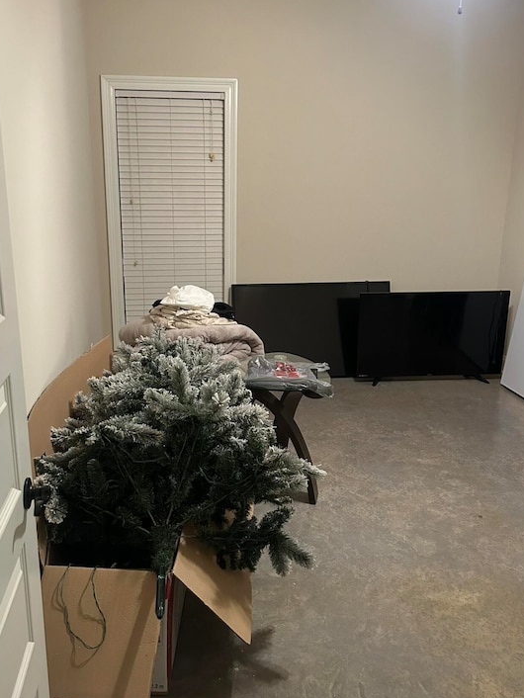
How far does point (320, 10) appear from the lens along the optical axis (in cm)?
407

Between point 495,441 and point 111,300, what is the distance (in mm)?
2891

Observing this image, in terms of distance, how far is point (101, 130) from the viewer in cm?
406

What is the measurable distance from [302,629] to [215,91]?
3.55 metres

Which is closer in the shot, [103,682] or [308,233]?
[103,682]

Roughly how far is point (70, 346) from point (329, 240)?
2358 mm

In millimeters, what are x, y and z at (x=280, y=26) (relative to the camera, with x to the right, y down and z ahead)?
(131, -2317, 4059)

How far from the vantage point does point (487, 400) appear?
4.27 meters

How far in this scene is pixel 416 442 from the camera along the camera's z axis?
360 centimetres

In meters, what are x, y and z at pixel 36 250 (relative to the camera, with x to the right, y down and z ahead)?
(-0.88, -0.38, 2.22)

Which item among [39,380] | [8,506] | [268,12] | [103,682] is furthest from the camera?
[268,12]

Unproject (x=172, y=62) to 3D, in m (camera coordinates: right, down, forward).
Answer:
(-0.64, -2.03, 4.02)

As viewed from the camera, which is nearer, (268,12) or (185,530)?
(185,530)

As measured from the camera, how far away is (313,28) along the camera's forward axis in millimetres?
4098

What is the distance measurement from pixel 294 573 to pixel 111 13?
12.2ft

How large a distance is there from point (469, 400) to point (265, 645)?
275 cm

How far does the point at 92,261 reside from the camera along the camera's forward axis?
13.0 feet

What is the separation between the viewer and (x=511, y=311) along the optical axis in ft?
15.4

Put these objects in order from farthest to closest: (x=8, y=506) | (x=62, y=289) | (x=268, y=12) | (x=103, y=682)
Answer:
(x=268, y=12) > (x=62, y=289) > (x=103, y=682) > (x=8, y=506)

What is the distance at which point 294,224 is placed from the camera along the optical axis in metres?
4.48

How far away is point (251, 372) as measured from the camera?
9.56 feet

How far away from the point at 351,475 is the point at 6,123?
2.37 m

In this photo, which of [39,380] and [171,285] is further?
[171,285]
